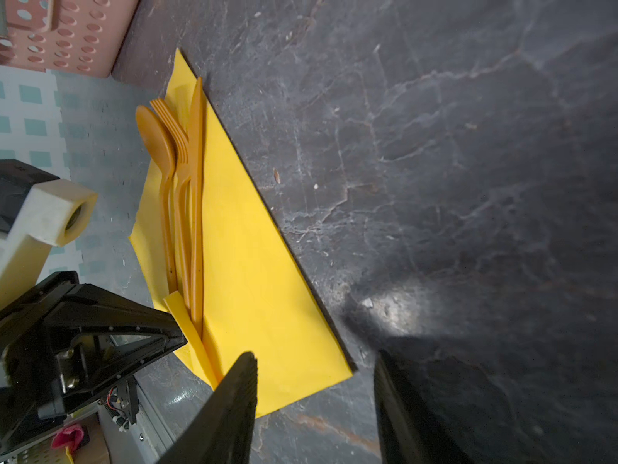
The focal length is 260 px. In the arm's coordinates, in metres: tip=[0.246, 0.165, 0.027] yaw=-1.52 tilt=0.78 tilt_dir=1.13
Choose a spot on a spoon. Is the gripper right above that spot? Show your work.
Spoon: pixel (153, 132)
Going straight down, the gripper lands at: (341, 347)
Error right in the image: about -0.148 m
Error up in the image: about 0.097 m
Image right, in the arm's axes = (cos(yaw), sin(yaw)) = (cos(-1.52), sin(-1.52)) = (0.051, -0.999)
Image up, in the arm's axes = (-sin(yaw), cos(yaw)) = (0.999, 0.051)
Move = error right * image right + error up * image up = -0.148 * (0.051, -0.999) + 0.097 * (0.999, 0.051) = (0.089, 0.153) m
Goal = tip + move = (0.246, 0.165) + (0.089, 0.153) = (0.335, 0.318) m
Distance to move = sqrt(0.089^2 + 0.153^2) = 0.177 m
Lined up (within 0.02 m)? 0.177 >= 0.02, so no
